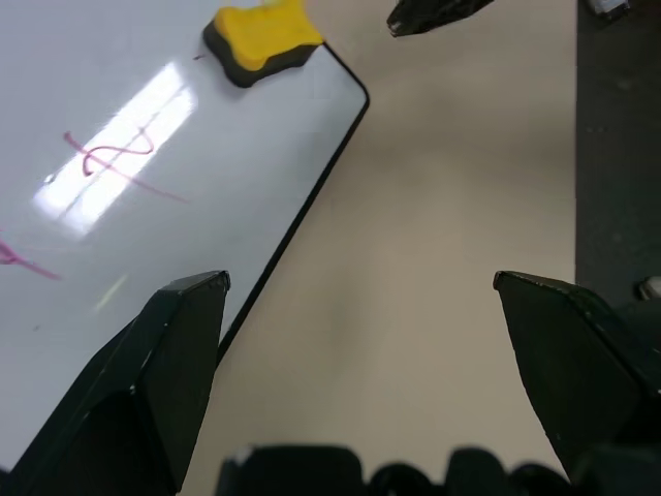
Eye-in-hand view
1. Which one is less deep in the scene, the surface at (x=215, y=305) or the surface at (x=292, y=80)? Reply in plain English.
The surface at (x=215, y=305) is closer.
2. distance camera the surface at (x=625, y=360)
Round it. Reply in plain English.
Roughly 6 centimetres.
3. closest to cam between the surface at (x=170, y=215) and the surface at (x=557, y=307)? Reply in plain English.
That's the surface at (x=557, y=307).
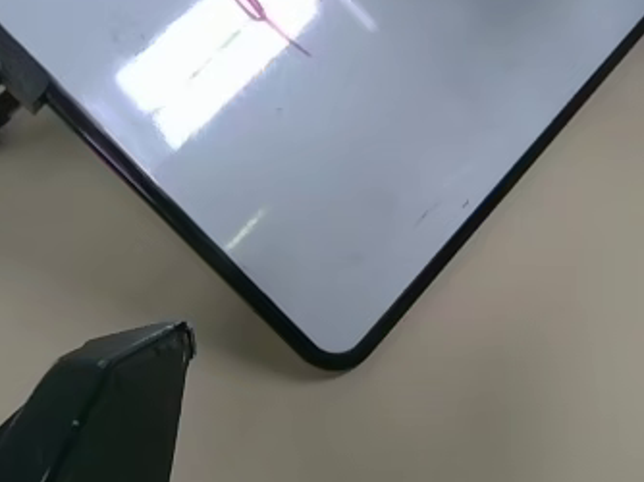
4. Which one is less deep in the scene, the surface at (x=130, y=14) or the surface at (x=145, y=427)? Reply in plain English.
The surface at (x=145, y=427) is closer.
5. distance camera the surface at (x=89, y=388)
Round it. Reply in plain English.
Roughly 7 centimetres.
